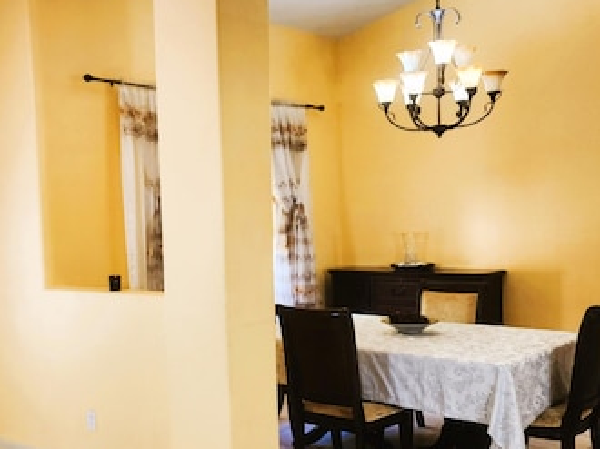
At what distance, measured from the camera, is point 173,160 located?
3.42 metres

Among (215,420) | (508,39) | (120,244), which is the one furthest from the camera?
(508,39)

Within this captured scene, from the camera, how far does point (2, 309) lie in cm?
458

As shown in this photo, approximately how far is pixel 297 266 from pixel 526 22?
8.00 ft

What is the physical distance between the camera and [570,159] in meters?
5.62

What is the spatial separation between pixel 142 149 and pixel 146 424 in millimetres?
1897

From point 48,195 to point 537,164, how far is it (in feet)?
11.5

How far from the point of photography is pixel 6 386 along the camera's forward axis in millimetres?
4591

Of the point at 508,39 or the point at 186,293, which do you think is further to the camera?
the point at 508,39

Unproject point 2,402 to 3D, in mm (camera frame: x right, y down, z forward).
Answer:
(-1929, 1158, 4617)

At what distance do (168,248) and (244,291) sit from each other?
0.42 metres

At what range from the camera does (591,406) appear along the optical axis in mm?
3910

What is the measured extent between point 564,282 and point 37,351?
370 centimetres

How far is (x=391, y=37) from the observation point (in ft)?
21.2

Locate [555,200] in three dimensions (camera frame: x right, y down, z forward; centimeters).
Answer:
(180, -16, 569)

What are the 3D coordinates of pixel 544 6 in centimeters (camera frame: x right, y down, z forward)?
(169, -152, 569)

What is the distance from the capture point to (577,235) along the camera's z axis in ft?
18.4

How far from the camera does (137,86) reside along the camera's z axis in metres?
4.88

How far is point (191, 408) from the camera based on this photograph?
11.2 feet

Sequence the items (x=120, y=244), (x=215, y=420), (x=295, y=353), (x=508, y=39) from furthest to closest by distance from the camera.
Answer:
(x=508, y=39), (x=120, y=244), (x=295, y=353), (x=215, y=420)

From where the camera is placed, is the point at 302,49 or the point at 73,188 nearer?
the point at 73,188

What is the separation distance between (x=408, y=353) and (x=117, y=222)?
209 cm

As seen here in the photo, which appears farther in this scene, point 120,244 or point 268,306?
point 120,244
